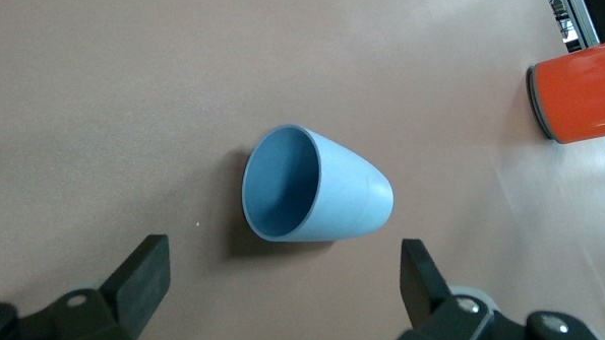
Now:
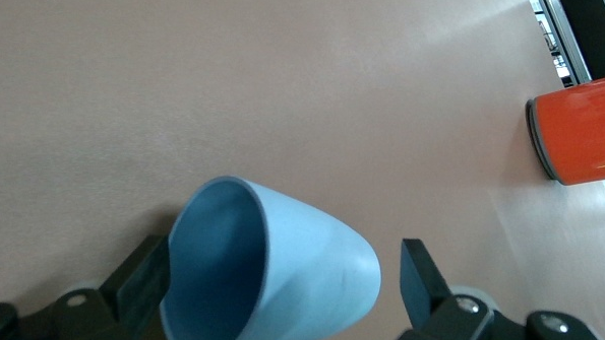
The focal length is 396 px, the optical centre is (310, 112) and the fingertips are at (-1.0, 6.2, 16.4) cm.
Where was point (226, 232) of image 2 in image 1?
[282, 168]
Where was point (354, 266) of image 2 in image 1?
[375, 189]
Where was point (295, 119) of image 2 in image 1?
[324, 92]
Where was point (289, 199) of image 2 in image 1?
[331, 142]
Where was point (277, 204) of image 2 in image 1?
[323, 144]
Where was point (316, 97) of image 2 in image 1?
[340, 74]
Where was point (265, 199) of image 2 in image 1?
[317, 140]
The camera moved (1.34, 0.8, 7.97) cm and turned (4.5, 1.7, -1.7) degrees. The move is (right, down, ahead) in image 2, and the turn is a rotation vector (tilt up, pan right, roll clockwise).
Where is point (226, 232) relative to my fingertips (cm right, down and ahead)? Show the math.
Match in image 1: (282, 168)
Lens distortion: small
Without the rotation = (282, 168) rotated by (-4.5, -1.7, 1.7) degrees = (268, 199)
Disparity in x = 268 − 226 = 42 px
Pixels from centre = 268 − 310 = -42 px
Depth = (focal length × move right − pixels from centre × move ahead) ÷ disparity = (396 × 1.34 − (-42) × 7.97) ÷ 42 = (530.64 − (-334.74)) ÷ 42 = 865.38 ÷ 42 = 20.6 cm
Right of the camera = (x − centre x) × depth ÷ focal length = (226 − 310) × 20.6 ÷ 396 = -4.4 cm
Down from the camera = (y − centre y) × depth ÷ focal length = (232 − 112) × 20.6 ÷ 396 = 6.2 cm
From the fingertips = (right, down, depth) − fingertips = (-4.4, 6.2, 20.6) − (-1.0, 6.2, 16.4) = (-3.4, 0.0, 4.2) cm
Between the fingers? no
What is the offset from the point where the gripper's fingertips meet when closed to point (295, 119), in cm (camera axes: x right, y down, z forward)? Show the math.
Match in image 1: (324, 92)
Lens distortion: small
Without the rotation = (324, 92) rotated by (-4.5, -1.7, 1.7) degrees = (312, 123)
Disparity in x = 312 − 295 = 17 px
Pixels from centre = 312 − 310 = 2 px
Depth = (focal length × move right − pixels from centre × move ahead) ÷ disparity = (396 × 1.34 − 2 × 7.97) ÷ 17 = (530.64 − 15.94) ÷ 17 = 514.7 ÷ 17 = 30.3 cm
Right of the camera = (x − centre x) × depth ÷ focal length = (295 − 310) × 30.3 ÷ 396 = -1.1 cm
Down from the camera = (y − centre y) × depth ÷ focal length = (119 − 112) × 30.3 ÷ 396 = 0.5 cm
From the fingertips = (right, down, depth) − fingertips = (-1.1, 0.5, 30.3) − (-1.0, 6.2, 16.4) = (-0.1, -5.7, 13.9) cm
Between the fingers? no
